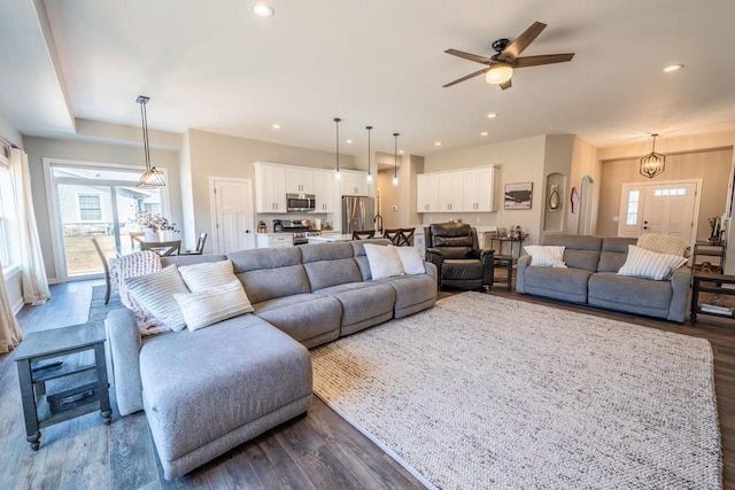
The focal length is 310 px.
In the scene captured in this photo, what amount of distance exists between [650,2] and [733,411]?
2.90 metres

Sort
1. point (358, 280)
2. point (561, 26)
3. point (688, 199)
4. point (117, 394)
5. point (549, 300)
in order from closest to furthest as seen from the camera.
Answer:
1. point (117, 394)
2. point (561, 26)
3. point (358, 280)
4. point (549, 300)
5. point (688, 199)

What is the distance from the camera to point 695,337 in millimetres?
3109

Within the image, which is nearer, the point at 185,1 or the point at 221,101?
the point at 185,1

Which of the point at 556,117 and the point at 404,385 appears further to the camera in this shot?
the point at 556,117

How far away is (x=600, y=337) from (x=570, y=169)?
446 cm

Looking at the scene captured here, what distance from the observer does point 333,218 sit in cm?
768

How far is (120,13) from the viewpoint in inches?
93.4

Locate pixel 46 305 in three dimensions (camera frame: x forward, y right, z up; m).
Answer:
(4.30, -4.44, -0.84)

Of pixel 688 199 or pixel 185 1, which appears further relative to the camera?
pixel 688 199

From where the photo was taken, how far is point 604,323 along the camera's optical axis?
352 centimetres

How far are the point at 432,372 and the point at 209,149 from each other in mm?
5567

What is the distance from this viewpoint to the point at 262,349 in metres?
1.86

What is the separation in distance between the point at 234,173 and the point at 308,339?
4.62 m

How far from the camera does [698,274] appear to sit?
3.61 meters

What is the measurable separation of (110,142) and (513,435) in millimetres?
7242

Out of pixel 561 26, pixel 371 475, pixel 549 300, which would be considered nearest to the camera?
pixel 371 475

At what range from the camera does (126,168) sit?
5848 millimetres

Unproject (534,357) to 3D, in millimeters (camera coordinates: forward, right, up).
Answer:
(2711, 1457, -981)

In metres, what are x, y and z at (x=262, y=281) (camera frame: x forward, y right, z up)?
(3.04, -1.03, -0.36)

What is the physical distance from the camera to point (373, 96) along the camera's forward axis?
4.14 meters

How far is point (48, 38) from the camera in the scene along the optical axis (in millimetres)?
2406

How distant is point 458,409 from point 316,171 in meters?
6.14
